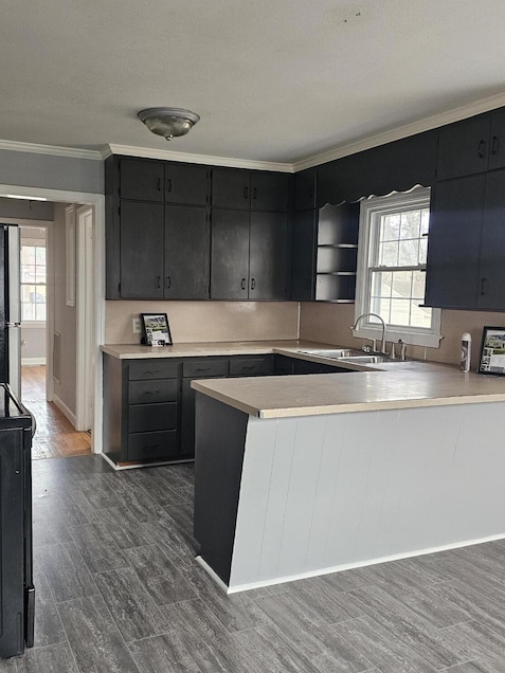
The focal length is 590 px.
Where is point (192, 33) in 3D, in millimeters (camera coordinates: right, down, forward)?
(-257, -1283, 2496)

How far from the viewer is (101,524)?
3.42 metres

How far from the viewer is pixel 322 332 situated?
17.8 feet

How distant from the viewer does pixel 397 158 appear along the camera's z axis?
408 centimetres

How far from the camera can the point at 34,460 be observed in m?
4.61

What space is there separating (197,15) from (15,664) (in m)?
2.57

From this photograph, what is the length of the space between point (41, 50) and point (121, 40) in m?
0.40

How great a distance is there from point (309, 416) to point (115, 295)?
2.49 meters

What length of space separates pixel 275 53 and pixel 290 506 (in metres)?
2.07

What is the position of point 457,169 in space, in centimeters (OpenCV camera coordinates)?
(123, -100, 362)

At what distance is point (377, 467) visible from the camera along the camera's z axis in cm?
287

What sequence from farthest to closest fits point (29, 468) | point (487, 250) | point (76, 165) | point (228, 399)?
point (76, 165) → point (487, 250) → point (228, 399) → point (29, 468)

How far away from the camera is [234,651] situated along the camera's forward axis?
227cm

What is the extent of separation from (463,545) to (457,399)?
943mm

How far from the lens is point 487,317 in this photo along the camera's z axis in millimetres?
3781

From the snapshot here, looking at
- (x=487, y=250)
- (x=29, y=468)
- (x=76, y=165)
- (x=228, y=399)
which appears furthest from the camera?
(x=76, y=165)

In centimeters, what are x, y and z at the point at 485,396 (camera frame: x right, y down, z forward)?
(114, 29, 297)

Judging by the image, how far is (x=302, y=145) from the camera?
14.8ft

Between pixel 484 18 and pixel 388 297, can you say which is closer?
pixel 484 18

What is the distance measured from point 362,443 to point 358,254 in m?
2.50

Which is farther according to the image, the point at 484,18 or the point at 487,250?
the point at 487,250

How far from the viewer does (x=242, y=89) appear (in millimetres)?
3196

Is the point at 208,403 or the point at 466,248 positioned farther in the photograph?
the point at 466,248
